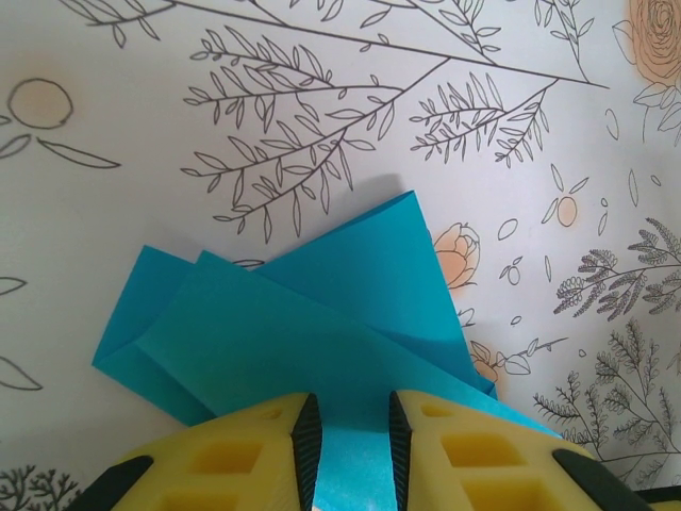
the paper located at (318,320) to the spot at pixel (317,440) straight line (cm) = 2.6
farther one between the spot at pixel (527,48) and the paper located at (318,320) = spot at pixel (527,48)
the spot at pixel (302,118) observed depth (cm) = 8.6
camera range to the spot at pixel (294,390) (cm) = 9.0
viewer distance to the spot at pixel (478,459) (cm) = 7.1
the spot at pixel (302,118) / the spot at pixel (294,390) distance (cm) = 5.8
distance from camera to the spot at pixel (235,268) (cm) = 8.2
